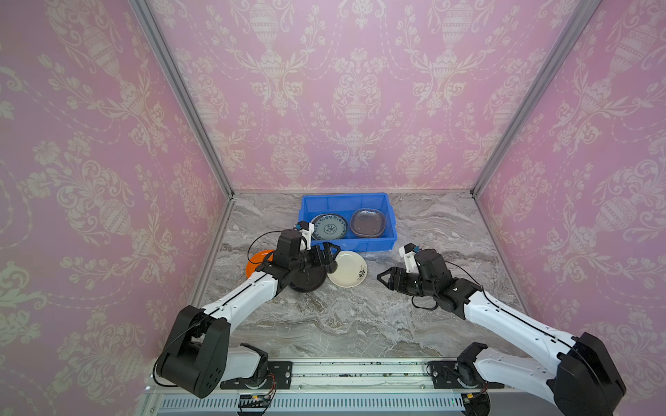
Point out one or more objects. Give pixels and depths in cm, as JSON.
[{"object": "brownish glass plate", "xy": [367, 222], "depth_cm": 110.0}, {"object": "black round plate", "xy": [307, 278], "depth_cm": 77.0}]
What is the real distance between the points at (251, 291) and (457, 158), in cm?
99.8
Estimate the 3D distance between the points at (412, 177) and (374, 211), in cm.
27.1
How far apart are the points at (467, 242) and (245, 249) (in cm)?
90.2
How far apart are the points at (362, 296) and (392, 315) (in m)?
0.116
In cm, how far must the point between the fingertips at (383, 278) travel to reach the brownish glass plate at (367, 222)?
32.8
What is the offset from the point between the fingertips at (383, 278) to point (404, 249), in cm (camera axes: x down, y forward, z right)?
-9.6, -3.6, 5.9
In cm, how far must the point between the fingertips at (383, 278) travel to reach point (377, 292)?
12.1
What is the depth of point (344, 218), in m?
1.091
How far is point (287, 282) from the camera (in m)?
0.660
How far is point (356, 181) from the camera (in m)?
1.228
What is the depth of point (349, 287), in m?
0.928
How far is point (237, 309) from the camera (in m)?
0.500
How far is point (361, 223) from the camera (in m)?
1.093
